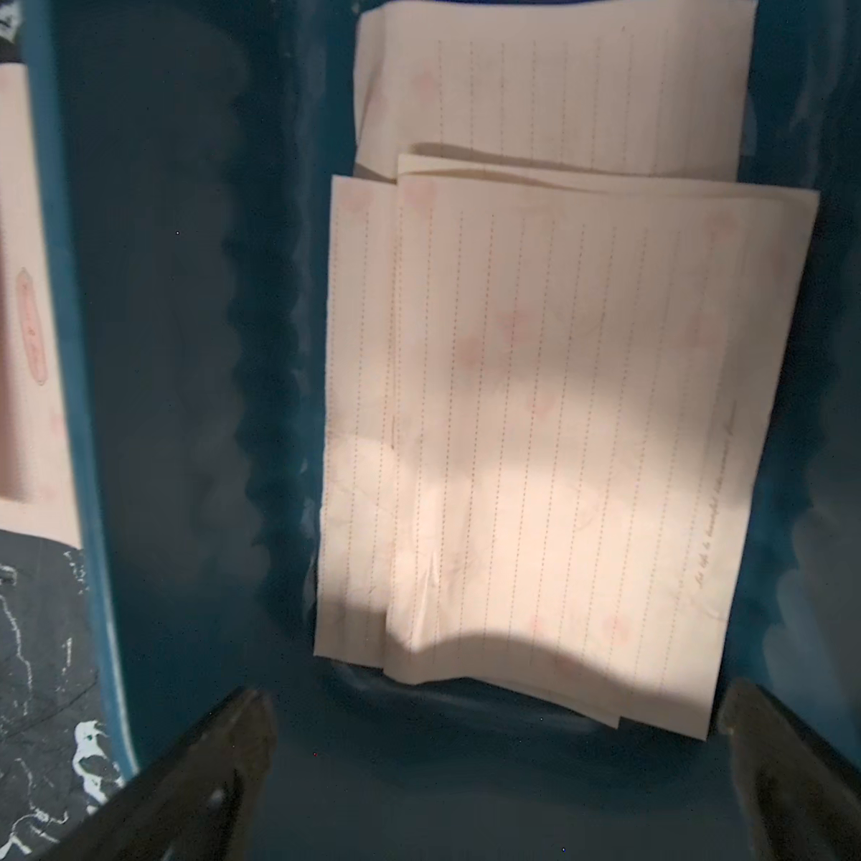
What left/right and up/down correction puts the sheet near x=613, y=85 dead ahead of the jaws? Slide 3 cm to the right and 11 cm up.
What is the depth value of the sheet near x=613, y=85? 12 cm, roughly.
